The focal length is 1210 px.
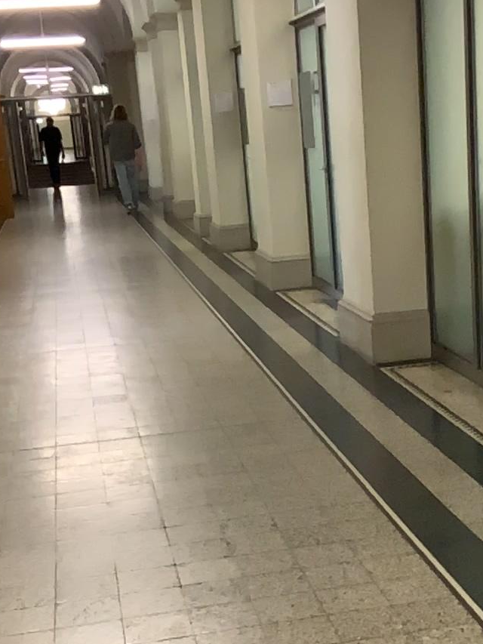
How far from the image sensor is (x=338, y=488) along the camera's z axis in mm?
4654

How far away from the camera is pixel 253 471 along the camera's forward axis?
16.3 feet

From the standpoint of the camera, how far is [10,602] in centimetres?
385

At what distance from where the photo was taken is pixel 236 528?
434cm

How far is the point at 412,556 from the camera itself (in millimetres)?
3927
